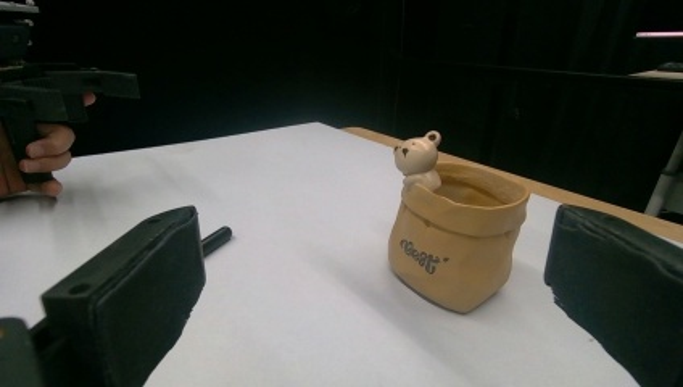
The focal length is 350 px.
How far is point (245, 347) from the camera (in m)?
0.199
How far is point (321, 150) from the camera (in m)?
0.545
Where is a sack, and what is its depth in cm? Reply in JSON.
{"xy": [458, 239], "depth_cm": 20.7}
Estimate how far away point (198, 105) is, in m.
1.132
